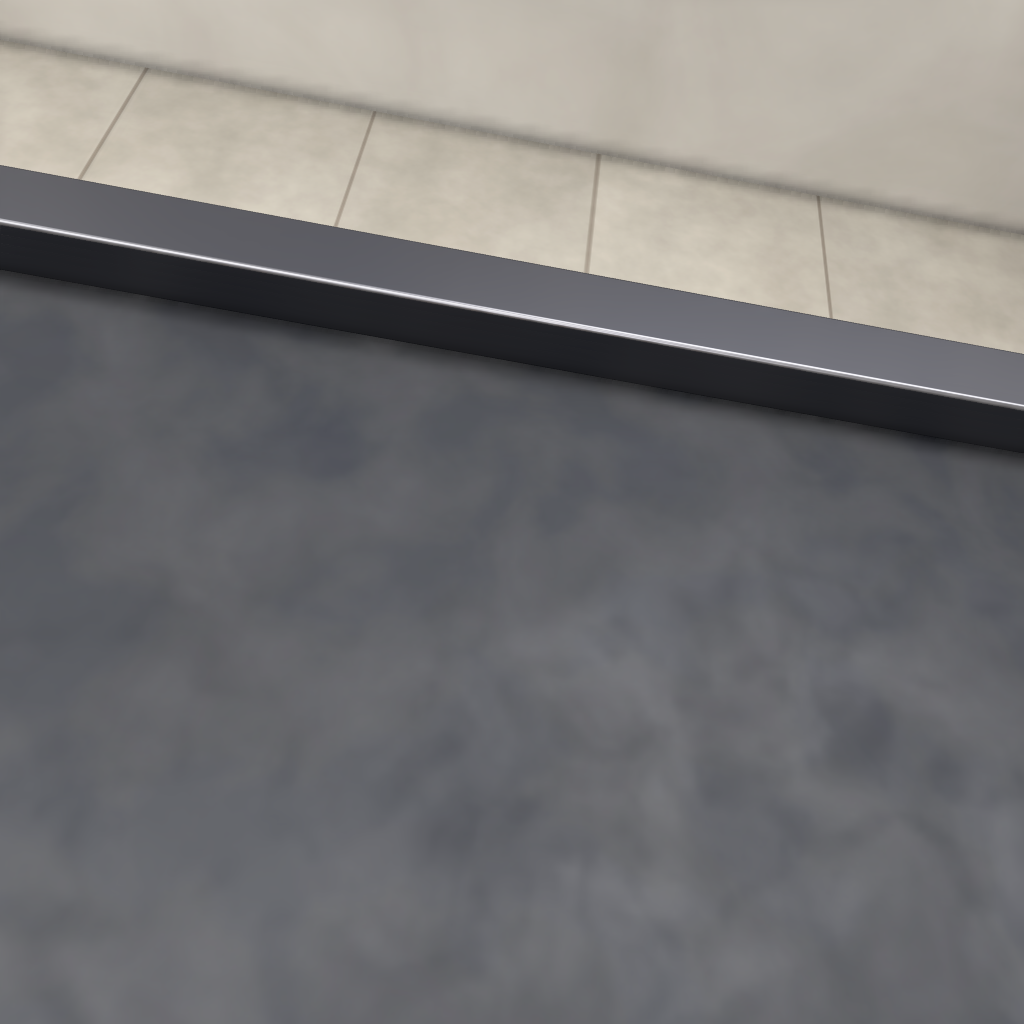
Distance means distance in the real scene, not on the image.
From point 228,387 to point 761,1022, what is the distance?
0.256m

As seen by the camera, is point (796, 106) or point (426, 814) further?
point (796, 106)

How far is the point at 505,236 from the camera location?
1654 millimetres

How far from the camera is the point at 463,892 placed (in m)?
0.243

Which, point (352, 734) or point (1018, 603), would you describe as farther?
point (1018, 603)

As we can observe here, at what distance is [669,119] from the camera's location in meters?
1.744

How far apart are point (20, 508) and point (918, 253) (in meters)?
1.843

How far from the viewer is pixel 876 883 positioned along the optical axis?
0.849 ft

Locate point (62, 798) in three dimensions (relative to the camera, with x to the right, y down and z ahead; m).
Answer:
(-0.119, 0.076, 0.243)

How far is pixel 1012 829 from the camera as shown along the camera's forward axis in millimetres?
273

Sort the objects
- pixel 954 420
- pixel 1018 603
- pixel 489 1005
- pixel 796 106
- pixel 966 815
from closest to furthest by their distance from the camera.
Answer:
pixel 489 1005
pixel 966 815
pixel 1018 603
pixel 954 420
pixel 796 106

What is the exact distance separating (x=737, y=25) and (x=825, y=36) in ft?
0.503

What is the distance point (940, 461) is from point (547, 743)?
19.4cm

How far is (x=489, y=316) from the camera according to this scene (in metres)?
0.328

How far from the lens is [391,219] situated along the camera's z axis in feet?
5.377

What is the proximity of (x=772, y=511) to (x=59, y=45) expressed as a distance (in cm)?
195.6

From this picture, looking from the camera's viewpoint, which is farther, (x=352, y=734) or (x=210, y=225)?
(x=210, y=225)

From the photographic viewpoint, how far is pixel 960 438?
0.352 metres

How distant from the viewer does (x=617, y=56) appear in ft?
5.429

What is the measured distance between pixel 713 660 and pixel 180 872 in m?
0.166

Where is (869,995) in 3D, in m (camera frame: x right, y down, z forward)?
(0.095, 0.128, 0.242)

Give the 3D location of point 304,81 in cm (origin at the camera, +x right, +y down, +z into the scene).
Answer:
(-40.2, -83.3, 176.8)

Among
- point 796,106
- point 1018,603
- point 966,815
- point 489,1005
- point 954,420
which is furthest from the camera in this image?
point 796,106
